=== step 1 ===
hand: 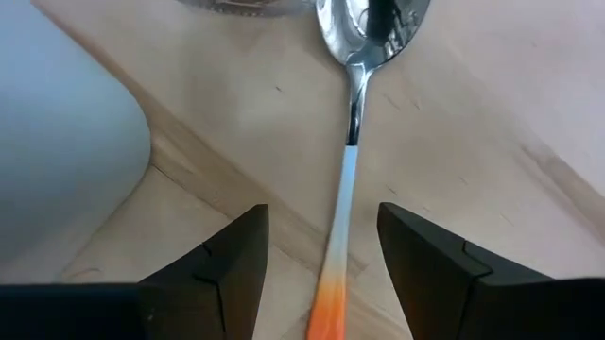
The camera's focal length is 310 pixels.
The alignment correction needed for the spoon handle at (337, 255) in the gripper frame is 3 mm to the right and 13 mm down.
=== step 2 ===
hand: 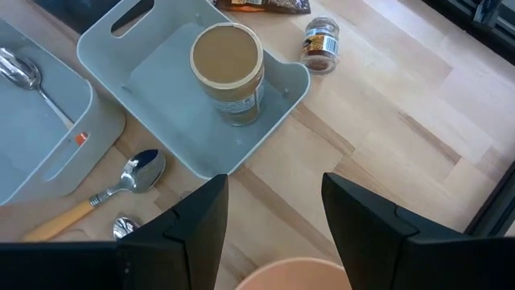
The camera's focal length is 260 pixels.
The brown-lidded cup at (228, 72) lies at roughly 204 mm from the camera.
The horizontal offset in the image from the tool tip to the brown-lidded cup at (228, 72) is 33 mm to the left.
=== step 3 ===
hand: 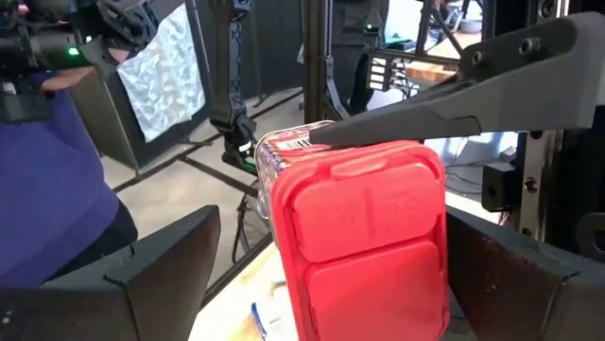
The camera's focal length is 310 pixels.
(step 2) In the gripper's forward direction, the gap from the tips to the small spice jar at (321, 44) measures 212 mm.
